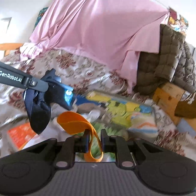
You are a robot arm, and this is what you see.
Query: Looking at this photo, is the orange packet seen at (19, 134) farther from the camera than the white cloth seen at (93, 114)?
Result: No
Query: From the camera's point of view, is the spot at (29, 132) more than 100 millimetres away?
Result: Yes
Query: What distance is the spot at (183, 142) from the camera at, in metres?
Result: 0.29 metres
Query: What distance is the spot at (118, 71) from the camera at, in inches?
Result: 33 inches
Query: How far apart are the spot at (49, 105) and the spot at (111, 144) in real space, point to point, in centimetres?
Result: 14 centimetres
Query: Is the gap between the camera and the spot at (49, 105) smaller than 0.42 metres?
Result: Yes
